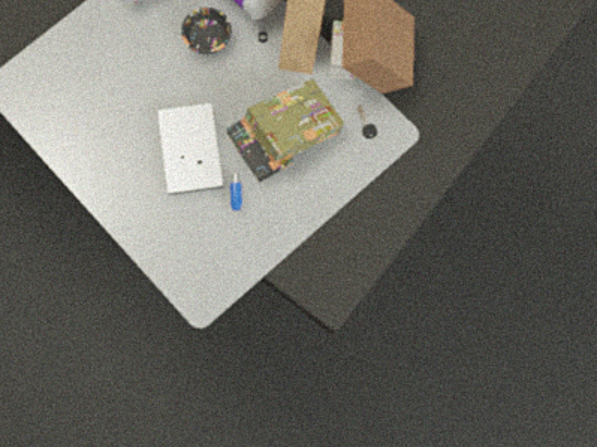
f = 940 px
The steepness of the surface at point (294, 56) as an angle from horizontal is 50 degrees.
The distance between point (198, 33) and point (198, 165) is 17.8 cm.
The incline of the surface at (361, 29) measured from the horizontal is 40 degrees.
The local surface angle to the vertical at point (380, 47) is 42 degrees.
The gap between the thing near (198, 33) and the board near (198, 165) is 6.4 cm.
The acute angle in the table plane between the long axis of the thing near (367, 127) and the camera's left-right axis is 70 degrees.
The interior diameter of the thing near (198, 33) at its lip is 5.6 cm.
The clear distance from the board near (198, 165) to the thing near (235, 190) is 0.8 cm.
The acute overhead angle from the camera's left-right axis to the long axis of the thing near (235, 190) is 89 degrees.
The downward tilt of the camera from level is 73 degrees.
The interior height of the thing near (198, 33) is 1.3 cm.
